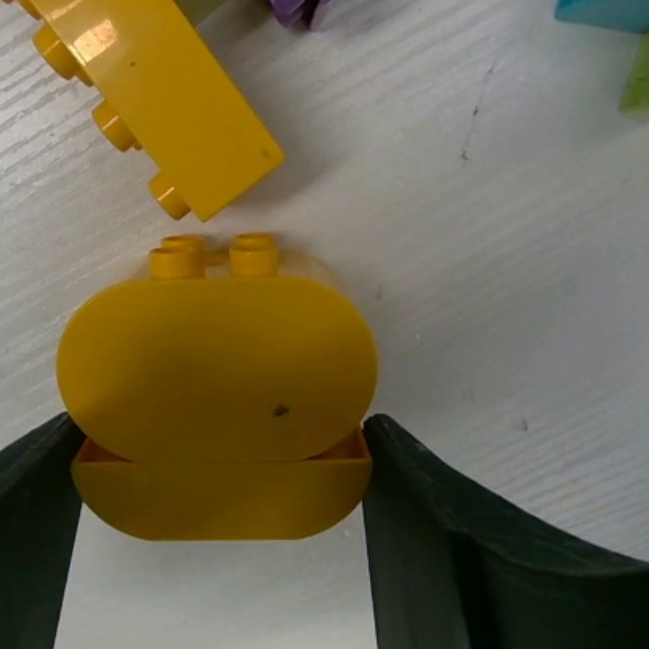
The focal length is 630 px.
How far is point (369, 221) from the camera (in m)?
0.141
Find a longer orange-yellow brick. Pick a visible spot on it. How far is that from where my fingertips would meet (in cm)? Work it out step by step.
Where the fingertips would meet: pixel (217, 428), depth ≈ 14.9 cm
Longer orange-yellow brick: pixel (143, 77), depth ≈ 10.4 cm
Forward = object depth − fingertip depth = 10.4 − 14.9 = -4.5 cm
Right of the fingertips ≈ -1.1 cm
Down from the fingertips ≈ -6.3 cm
Distance = √(forward² + right² + down²) = √((-4.5)² + (-1.1)² + (-6.3)²) = 7.8 cm
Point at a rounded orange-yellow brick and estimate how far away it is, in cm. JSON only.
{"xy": [215, 364], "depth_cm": 11.6}
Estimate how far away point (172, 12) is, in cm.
10.0
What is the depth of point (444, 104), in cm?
13.2
